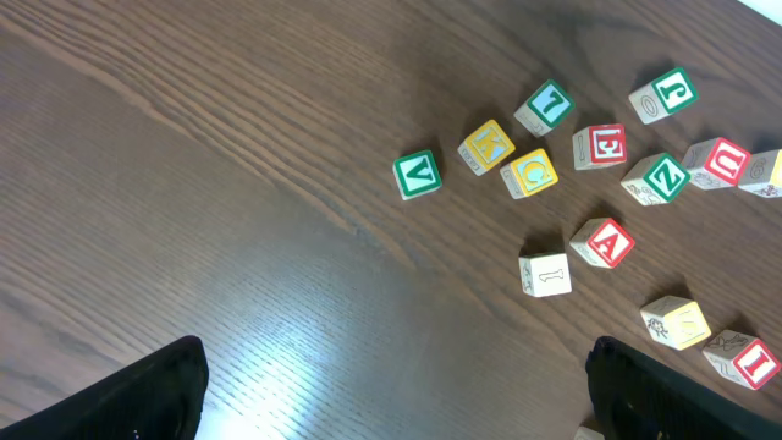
Query: Take the pale block @ column 544, row 268 as the reference point: in the frame, is the green-marked cube @ column 417, row 175 up or down from it?
a: down
b: up
Result: b
Query: If you use the green-marked cube @ column 417, row 175 as a reference, is the pale block @ column 544, row 268 on the left or the right in the photo?
a: left
b: right
Result: b
